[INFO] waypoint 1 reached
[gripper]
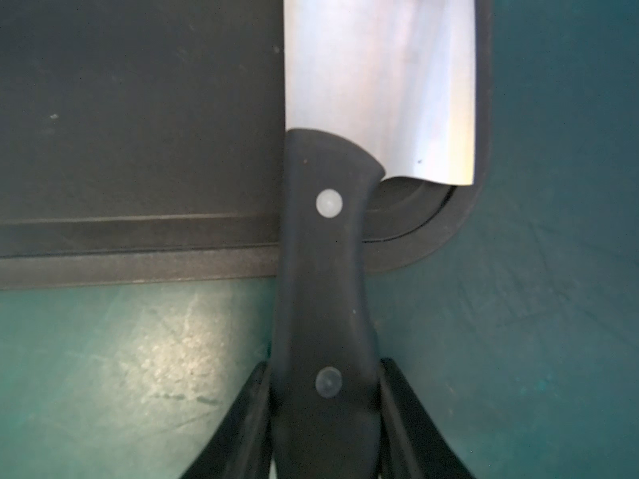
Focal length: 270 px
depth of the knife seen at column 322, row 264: 9 cm
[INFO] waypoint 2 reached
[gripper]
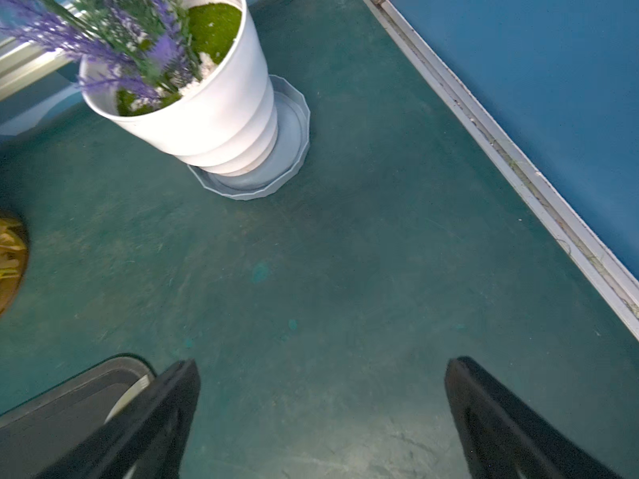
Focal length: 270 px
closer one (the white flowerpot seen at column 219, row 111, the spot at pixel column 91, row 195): the white flowerpot seen at column 219, row 111
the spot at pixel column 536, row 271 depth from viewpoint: 23 cm
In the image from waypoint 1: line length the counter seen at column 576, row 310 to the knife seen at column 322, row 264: 11 cm
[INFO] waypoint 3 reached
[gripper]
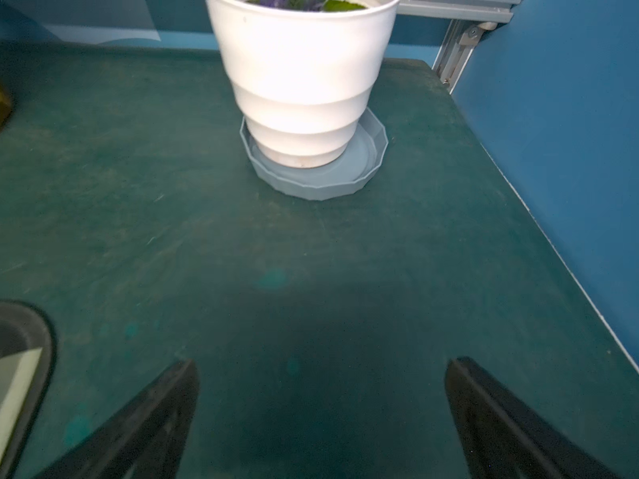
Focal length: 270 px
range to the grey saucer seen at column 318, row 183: 24 cm
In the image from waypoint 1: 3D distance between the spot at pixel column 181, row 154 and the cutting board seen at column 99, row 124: 3 cm
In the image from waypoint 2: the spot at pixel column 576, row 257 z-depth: 23 cm
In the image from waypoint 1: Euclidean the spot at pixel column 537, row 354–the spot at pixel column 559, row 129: 8 cm
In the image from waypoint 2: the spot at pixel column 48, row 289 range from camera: 28 cm
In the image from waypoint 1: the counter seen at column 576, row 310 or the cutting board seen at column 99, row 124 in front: the cutting board
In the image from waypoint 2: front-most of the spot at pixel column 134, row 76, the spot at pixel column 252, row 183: the spot at pixel column 134, row 76
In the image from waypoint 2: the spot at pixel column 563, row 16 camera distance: 20 cm
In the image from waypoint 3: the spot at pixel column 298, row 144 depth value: 21 cm
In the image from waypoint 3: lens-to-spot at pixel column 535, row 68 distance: 32 cm
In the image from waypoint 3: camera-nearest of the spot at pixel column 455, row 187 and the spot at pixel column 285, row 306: the spot at pixel column 285, row 306
